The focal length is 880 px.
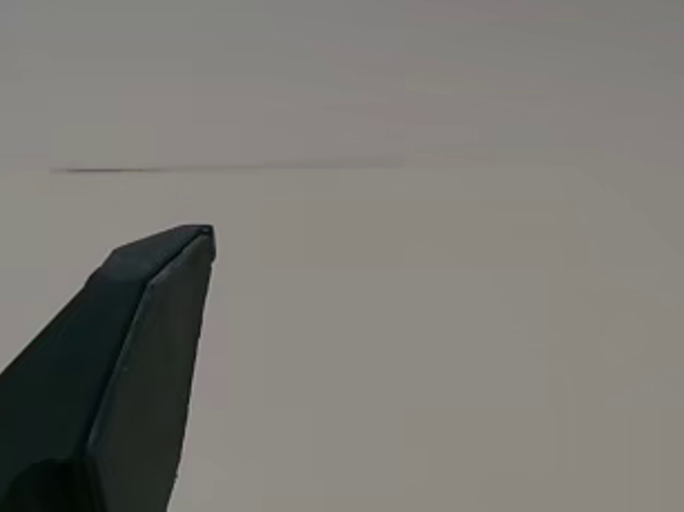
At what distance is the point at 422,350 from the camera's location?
30.7 centimetres

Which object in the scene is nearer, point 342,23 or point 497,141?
point 497,141

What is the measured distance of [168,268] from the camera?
107 mm

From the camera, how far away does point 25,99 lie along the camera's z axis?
1.755 ft

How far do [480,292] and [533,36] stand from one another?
318 mm

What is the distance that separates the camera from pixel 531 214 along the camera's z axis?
0.384 m

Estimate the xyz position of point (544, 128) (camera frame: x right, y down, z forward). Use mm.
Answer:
(108, -69, 463)

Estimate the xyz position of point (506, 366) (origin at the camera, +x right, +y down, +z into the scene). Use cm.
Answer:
(5.6, 3.7, 29.7)

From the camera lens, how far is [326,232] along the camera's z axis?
0.381 m

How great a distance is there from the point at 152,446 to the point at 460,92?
0.439 m

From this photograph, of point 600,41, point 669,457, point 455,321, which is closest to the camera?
point 669,457

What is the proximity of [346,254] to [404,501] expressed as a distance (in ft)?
0.447

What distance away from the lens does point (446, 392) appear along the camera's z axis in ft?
0.944

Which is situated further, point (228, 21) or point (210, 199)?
point (228, 21)

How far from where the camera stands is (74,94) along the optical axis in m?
0.535

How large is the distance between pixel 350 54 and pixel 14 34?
0.250 metres

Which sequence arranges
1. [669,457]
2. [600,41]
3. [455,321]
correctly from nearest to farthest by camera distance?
[669,457] < [455,321] < [600,41]

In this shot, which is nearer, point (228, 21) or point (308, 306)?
point (308, 306)

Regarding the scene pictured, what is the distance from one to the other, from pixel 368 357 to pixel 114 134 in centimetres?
24.3

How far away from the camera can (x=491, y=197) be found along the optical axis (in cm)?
40.0

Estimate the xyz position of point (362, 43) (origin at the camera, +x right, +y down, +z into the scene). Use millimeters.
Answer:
(14, -145, 597)

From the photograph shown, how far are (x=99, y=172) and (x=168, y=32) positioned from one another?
8.97 inches

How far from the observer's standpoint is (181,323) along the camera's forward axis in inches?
4.41
